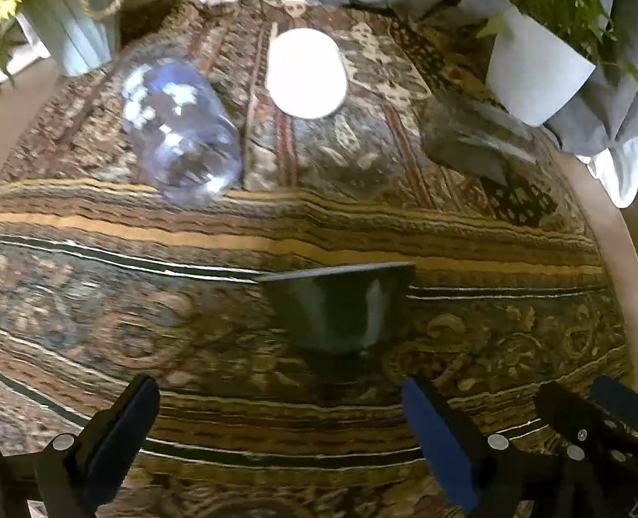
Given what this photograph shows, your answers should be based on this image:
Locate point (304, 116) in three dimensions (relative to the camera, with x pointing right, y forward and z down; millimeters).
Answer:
(-9, 246, -121)

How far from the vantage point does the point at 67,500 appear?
0.111ft

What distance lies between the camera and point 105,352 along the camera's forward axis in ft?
0.473

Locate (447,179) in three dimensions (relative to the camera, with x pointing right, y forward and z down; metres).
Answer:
(0.112, 0.250, -0.070)

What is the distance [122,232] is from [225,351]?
11.0 cm

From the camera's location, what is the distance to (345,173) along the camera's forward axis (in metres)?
0.231

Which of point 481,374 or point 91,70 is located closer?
point 481,374

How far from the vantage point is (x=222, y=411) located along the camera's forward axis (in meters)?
0.143

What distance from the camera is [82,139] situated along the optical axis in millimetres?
219

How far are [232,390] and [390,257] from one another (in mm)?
127

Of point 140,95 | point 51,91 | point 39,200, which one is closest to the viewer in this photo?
point 140,95

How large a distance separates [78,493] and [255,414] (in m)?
0.112

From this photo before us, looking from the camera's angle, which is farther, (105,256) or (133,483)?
(105,256)

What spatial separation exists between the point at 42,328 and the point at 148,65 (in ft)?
0.653

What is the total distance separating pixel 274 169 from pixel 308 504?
21.8 centimetres

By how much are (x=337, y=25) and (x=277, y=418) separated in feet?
1.656

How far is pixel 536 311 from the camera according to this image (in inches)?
8.05

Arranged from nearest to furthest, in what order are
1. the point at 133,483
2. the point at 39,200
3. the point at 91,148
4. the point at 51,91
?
the point at 133,483 < the point at 39,200 < the point at 91,148 < the point at 51,91

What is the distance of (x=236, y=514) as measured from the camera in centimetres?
11.7

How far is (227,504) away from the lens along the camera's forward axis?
119mm

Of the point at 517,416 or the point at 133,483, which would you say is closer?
the point at 133,483

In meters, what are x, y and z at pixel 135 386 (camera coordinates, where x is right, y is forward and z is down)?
(-0.060, 0.084, 0.042)

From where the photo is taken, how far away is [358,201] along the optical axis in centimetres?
22.0
